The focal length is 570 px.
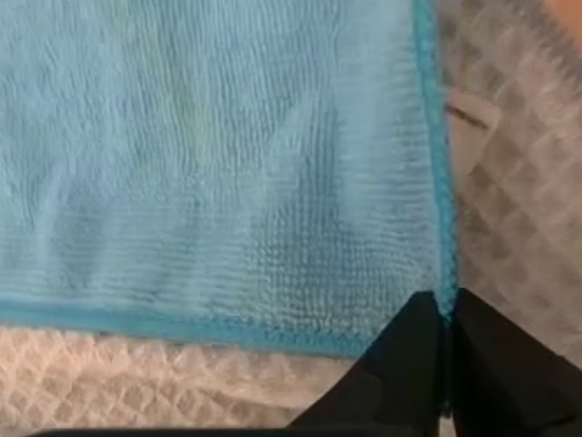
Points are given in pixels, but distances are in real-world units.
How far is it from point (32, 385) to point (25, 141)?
63 mm

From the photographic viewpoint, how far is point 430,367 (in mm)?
71

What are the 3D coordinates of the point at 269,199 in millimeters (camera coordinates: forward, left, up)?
(130, 4, 4)

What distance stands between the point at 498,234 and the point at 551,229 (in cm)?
1.1

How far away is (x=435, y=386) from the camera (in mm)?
69

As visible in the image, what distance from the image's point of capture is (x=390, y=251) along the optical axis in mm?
117

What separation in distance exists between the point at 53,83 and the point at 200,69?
0.042 metres

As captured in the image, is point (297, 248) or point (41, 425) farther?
point (41, 425)

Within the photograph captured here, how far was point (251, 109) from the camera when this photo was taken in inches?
5.17

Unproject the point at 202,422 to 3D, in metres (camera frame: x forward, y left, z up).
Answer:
(0.138, 0.020, -0.048)

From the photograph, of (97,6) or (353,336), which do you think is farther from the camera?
(97,6)

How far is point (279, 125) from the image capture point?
0.422ft

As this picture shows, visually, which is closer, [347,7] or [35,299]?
[347,7]

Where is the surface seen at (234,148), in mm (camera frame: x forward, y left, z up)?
(134, 12, 16)

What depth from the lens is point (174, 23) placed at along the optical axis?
137 millimetres

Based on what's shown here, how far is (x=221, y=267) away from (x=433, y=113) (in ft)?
0.198

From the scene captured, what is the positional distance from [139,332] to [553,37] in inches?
4.54

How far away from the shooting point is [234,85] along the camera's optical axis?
0.133 metres

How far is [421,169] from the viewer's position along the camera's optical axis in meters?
0.112

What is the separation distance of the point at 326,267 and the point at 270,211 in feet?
0.060

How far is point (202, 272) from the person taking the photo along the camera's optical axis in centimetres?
13.9
